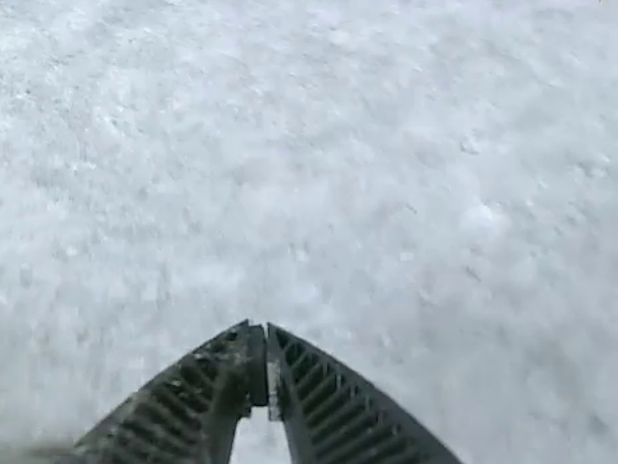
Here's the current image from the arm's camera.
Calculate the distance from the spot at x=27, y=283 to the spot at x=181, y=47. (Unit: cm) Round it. 11 cm
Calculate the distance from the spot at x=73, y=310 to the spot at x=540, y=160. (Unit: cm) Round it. 21 cm
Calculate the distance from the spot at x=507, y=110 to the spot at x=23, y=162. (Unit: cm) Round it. 21 cm
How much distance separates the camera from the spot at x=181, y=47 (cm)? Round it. 26 cm
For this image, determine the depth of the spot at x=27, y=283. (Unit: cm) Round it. 22 cm
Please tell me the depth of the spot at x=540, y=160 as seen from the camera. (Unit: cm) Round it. 28 cm
